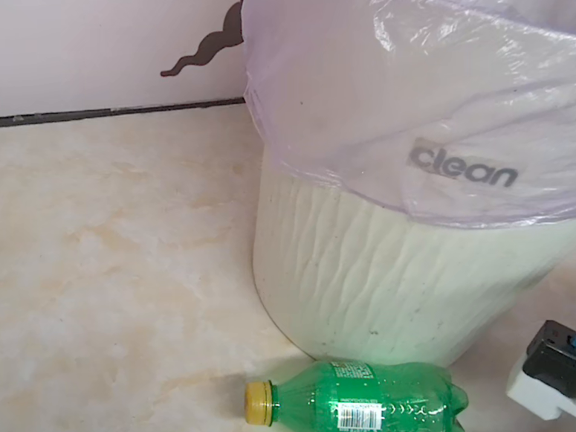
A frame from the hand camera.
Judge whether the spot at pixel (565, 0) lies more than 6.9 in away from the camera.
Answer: yes
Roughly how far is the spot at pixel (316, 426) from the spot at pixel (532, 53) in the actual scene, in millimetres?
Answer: 252 mm
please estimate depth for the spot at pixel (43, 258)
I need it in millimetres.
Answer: Roughly 456 mm.
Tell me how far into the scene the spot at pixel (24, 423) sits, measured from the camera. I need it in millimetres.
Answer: It's roughly 351 mm from the lens.
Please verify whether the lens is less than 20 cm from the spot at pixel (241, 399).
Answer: no
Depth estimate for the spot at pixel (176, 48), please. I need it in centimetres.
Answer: About 64.9 cm.
